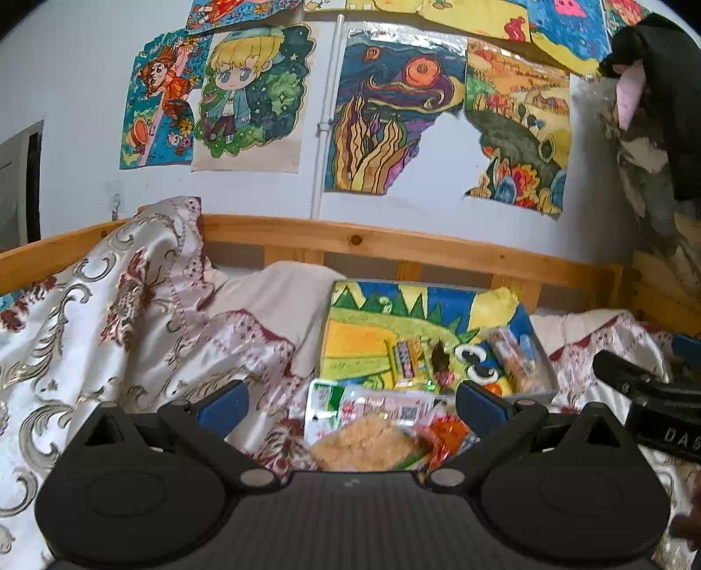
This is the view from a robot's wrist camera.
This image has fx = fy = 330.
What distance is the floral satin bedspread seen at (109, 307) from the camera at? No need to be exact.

It's about 316 millimetres away.

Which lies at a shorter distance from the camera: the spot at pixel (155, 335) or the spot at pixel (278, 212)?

Closer: the spot at pixel (155, 335)

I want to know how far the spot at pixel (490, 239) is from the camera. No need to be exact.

I'd say 628 millimetres.

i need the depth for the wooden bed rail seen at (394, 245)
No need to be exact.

Maybe 584 millimetres.

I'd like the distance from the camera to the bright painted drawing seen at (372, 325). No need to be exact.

Approximately 538 millimetres.

